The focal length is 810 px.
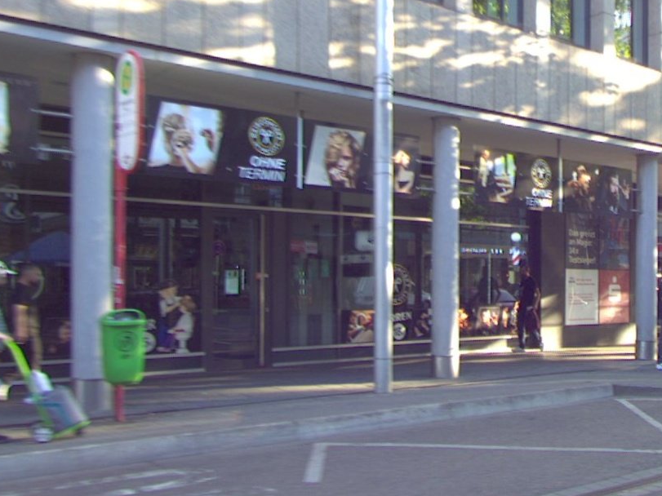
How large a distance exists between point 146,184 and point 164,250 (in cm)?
356

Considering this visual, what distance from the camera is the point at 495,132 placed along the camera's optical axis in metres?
13.7

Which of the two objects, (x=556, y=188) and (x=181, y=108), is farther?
(x=556, y=188)

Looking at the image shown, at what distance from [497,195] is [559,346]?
18.7 feet

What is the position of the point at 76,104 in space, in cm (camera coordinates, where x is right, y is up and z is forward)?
(-272, 150, 948)

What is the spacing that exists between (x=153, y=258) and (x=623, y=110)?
11032 millimetres

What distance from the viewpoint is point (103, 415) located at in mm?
8978

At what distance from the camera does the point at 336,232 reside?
1485 cm

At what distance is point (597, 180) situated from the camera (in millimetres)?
14144

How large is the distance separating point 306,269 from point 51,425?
7.44m

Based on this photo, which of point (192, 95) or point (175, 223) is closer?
point (192, 95)

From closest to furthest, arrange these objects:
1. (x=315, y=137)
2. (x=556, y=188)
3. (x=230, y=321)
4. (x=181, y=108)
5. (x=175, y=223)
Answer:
(x=181, y=108), (x=315, y=137), (x=556, y=188), (x=230, y=321), (x=175, y=223)

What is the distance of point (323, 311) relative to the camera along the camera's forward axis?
15.2 meters

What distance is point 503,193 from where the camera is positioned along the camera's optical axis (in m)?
12.8

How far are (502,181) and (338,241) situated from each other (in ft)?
16.9

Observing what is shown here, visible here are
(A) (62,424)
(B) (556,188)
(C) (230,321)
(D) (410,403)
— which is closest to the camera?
(A) (62,424)

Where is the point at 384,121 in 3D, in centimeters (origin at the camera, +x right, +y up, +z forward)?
(87, 194, 1297)

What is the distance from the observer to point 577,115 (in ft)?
43.7

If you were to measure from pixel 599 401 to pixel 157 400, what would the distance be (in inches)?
212

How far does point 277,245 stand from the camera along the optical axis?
46.8ft

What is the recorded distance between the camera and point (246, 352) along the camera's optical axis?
13873mm

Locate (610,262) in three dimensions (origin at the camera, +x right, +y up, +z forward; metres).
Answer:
(6.66, -0.32, 18.59)

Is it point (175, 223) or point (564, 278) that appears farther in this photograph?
point (175, 223)
